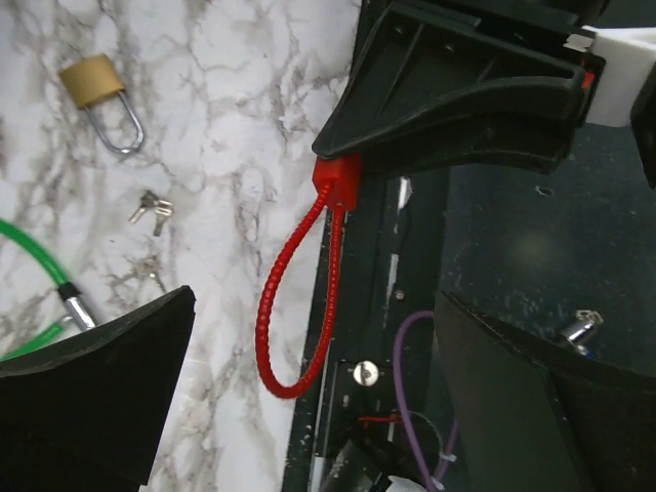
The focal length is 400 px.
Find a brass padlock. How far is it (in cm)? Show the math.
Position in the image: (92, 81)
Endpoints: (81, 62), (130, 152)
Apparent span = sqrt((130 - 81)**2 + (152 - 62)**2) = 102 px
Physical span ~ 11.1 cm
Depth = focal length * physical span / apparent span = 400 * 11.1 / 102 = 43.5 cm
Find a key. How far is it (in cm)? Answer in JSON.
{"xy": [149, 199], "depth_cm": 45.6}
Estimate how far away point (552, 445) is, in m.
0.072
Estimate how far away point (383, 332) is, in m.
0.480
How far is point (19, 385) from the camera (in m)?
0.068
